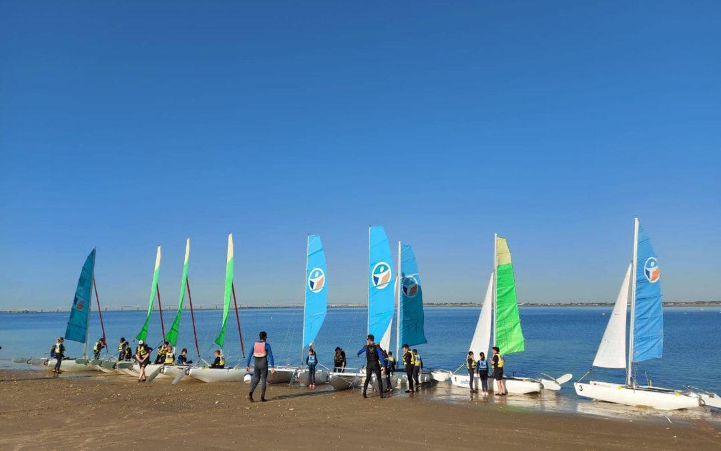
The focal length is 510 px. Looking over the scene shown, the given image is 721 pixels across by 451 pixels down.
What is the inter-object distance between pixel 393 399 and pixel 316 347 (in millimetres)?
26840

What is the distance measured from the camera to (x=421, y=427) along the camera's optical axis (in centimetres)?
948

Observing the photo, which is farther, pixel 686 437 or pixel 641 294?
pixel 641 294

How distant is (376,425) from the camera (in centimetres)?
960

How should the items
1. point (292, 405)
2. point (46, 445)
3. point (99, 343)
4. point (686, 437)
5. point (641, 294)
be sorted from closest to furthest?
point (46, 445) → point (686, 437) → point (292, 405) → point (641, 294) → point (99, 343)

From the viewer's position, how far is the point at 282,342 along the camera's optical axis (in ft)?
159

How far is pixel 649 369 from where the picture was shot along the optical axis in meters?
25.6

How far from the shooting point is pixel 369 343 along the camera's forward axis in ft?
45.1

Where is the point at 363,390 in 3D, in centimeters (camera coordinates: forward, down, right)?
(1384, 451, 8)

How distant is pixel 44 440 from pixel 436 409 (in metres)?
7.73

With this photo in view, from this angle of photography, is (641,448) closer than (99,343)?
Yes

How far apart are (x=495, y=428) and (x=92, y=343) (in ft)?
170

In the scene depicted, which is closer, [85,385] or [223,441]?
[223,441]

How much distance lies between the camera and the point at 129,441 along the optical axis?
812 cm

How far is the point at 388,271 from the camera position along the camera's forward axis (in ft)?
58.7

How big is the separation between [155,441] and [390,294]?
10590mm

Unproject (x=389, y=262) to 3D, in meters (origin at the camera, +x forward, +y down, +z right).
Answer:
(18.00, 1.33, 1.03)

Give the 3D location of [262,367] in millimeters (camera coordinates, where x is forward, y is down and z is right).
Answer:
(11992, 3369, -2333)

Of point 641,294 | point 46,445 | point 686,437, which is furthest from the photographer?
point 641,294

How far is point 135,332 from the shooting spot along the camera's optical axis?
232 feet

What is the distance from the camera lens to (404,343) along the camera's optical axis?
17922 millimetres

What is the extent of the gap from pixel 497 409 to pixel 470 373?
335 cm

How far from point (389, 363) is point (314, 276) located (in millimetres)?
4269
